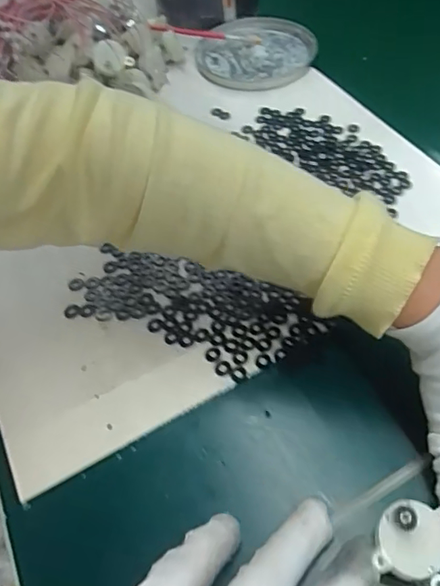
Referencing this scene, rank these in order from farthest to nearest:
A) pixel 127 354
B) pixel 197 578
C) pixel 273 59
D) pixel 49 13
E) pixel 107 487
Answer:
1. pixel 273 59
2. pixel 49 13
3. pixel 127 354
4. pixel 107 487
5. pixel 197 578

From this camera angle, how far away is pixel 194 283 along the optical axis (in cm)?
37.5

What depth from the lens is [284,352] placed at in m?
0.34

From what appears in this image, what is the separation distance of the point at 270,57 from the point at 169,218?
1.170ft

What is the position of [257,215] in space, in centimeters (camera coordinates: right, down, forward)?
(1.9, -3.9, 25.3)

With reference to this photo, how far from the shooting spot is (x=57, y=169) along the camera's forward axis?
25.7 cm

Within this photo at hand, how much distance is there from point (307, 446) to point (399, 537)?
71 millimetres

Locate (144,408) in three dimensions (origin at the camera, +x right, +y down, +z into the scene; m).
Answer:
(-0.044, 0.069, 0.324)

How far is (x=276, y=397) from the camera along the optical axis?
1.052 ft

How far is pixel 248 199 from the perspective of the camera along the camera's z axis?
0.25m

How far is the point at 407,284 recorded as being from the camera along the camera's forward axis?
0.25m

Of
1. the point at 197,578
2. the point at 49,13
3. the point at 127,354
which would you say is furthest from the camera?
the point at 49,13

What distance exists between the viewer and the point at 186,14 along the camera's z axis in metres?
0.57

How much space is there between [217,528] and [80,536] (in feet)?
0.26

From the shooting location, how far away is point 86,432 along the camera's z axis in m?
0.32

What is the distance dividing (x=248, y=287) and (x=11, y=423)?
0.17 m

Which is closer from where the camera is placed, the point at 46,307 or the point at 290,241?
the point at 290,241

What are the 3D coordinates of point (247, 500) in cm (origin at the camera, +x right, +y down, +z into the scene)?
(1.6, 11.5, 29.8)

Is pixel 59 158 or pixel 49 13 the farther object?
pixel 49 13

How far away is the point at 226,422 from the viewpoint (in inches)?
12.43

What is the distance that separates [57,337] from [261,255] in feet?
0.55

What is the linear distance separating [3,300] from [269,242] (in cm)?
21.5

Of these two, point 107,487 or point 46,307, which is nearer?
point 107,487
